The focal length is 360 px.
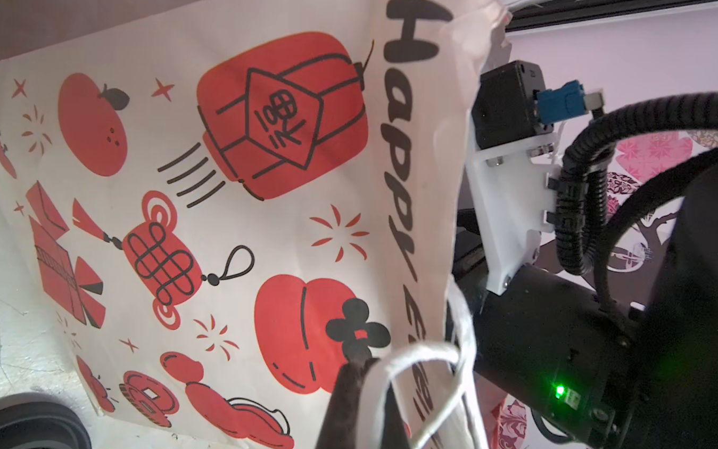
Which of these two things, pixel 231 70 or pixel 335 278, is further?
pixel 335 278

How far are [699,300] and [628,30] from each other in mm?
829

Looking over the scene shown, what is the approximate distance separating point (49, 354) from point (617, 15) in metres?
0.965

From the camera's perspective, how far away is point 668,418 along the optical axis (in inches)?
4.87

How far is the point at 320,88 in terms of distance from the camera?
0.322 ft

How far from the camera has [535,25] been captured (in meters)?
0.761

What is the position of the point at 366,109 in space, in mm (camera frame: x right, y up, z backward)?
(2, 30, -96)

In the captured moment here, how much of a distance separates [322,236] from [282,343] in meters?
0.056

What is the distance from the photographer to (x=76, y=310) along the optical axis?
8.39 inches

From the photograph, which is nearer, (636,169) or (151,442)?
(151,442)

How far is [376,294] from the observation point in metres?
0.124

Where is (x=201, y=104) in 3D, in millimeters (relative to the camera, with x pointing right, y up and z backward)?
(-53, 38, -116)

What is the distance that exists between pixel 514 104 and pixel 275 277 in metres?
0.119

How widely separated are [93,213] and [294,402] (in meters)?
0.120

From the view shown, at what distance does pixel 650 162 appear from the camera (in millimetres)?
646

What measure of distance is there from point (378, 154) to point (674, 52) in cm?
83.4

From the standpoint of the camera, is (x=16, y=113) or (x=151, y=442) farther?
(x=151, y=442)

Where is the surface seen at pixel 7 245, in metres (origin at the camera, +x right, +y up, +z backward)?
(-0.218, -0.011, -0.224)

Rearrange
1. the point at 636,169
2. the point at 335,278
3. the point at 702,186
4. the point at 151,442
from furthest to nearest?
the point at 636,169, the point at 151,442, the point at 335,278, the point at 702,186

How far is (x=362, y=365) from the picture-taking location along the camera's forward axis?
0.094 m

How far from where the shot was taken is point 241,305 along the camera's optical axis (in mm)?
153

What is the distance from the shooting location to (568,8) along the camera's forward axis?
2.365ft

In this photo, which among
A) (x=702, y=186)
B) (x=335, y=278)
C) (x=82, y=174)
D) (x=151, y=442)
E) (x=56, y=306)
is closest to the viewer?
(x=702, y=186)
